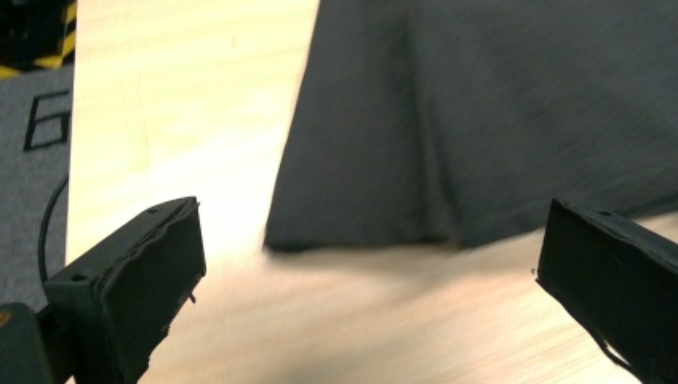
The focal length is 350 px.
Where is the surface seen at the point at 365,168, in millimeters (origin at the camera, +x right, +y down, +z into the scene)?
(14, -13, 193)

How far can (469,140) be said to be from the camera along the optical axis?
0.203m

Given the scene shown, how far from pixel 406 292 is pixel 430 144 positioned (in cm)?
8.4

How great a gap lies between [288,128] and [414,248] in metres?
0.099

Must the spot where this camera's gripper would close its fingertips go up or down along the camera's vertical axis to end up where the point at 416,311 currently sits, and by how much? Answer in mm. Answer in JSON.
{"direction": "down", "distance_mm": 50}

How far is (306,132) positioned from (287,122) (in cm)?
1.4

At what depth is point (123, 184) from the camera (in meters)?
0.185

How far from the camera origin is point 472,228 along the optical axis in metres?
0.181

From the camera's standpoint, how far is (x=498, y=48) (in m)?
0.231

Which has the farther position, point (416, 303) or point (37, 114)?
point (37, 114)

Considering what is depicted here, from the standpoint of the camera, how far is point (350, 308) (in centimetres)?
16.7

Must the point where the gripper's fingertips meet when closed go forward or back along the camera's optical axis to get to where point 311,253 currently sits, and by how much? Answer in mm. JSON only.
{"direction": "forward", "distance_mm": 63}

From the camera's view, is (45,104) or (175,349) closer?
(175,349)

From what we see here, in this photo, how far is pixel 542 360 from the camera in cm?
15.6

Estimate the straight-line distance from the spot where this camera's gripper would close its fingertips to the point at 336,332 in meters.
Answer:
0.076

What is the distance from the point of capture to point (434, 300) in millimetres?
169

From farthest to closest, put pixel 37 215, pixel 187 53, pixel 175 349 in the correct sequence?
pixel 37 215 → pixel 187 53 → pixel 175 349

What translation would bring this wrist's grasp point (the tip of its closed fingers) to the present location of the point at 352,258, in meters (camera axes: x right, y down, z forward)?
(-0.003, 0.026, 0.063)

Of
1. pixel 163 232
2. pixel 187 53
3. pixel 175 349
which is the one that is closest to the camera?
pixel 163 232

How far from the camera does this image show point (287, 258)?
17.5 centimetres

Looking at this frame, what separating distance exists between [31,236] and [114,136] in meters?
0.951

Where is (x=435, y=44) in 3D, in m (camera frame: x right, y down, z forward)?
(0.064, -0.098, 0.228)

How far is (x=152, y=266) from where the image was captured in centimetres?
7.1

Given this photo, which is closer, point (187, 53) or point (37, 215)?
point (187, 53)

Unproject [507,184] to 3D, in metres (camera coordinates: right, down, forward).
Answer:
(0.094, -0.004, 0.193)

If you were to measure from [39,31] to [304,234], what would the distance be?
149.8 cm

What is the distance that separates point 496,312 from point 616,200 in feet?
0.319
